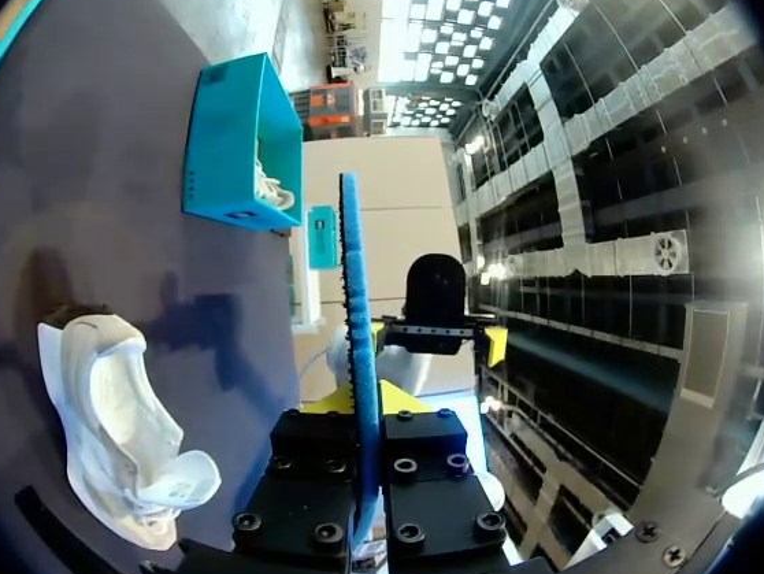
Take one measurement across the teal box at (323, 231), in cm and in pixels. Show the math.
True span ~ 40.6 cm
Endpoints: (323, 206), (323, 269)
Apparent span = 269 - 206 = 63 px
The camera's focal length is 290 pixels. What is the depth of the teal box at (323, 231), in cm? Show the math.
Depth = focal length * true span / apparent span = 290 * 40.6 / 63 = 186.9 cm
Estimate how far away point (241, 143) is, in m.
0.398
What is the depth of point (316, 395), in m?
2.139
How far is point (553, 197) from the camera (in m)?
4.831
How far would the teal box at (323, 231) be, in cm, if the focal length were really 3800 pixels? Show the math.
Depth = focal length * true span / apparent span = 3800 * 40.6 / 63 = 2448.9 cm
